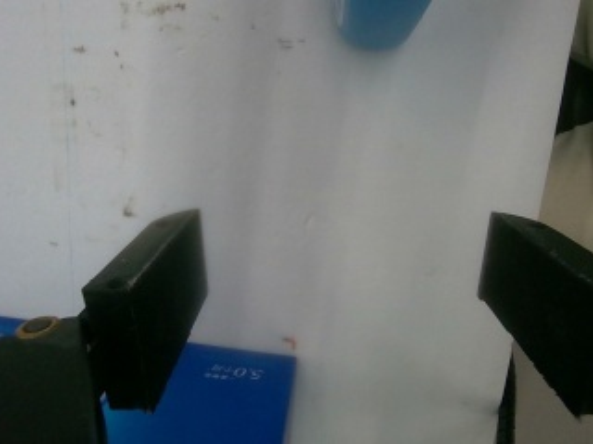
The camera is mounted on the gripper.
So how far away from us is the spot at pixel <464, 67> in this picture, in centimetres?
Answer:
roughly 23.0 cm
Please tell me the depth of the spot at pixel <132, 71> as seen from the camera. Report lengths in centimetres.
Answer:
roughly 24.5 cm
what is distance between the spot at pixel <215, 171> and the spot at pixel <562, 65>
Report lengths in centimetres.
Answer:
roughly 21.2 cm
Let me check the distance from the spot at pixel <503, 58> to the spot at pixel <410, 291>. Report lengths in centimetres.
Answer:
roughly 14.9 cm
